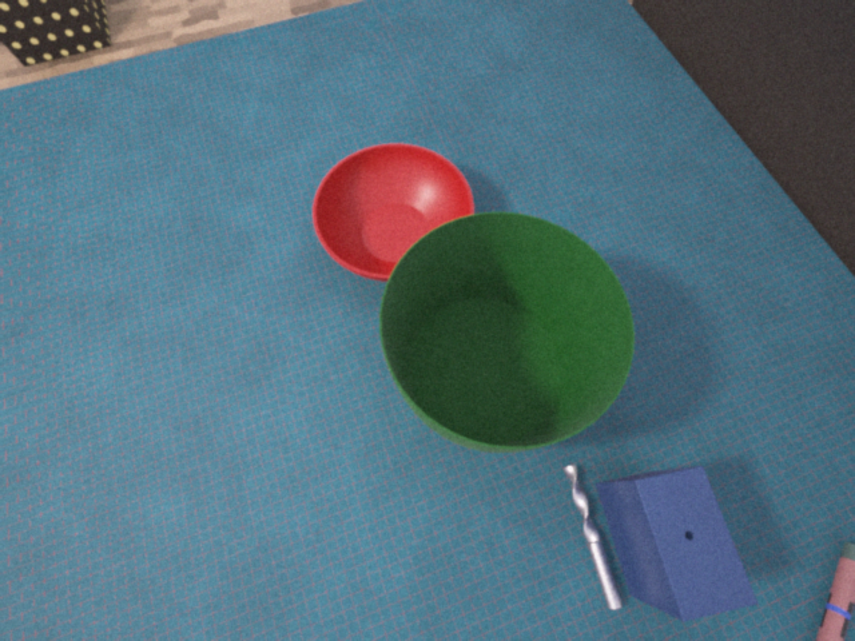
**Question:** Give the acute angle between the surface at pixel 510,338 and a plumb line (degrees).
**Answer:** 90

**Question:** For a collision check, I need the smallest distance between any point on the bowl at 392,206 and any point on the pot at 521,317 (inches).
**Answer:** 0.5

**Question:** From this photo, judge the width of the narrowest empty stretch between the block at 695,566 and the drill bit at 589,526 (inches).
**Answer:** 0.4

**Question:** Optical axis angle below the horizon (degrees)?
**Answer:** 68

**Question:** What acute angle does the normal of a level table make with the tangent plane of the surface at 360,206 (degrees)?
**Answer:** 57

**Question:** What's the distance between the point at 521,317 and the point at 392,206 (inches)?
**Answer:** 6.8

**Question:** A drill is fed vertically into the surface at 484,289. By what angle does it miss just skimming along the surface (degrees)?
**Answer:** 12

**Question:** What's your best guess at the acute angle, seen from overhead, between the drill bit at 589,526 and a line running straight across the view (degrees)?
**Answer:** 77

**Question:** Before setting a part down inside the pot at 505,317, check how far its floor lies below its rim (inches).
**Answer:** 4.5

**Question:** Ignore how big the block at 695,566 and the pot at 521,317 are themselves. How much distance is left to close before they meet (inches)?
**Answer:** 1.9

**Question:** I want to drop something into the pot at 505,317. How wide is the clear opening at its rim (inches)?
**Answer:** 6.2

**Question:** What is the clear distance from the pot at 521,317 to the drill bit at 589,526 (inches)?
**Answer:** 1.4

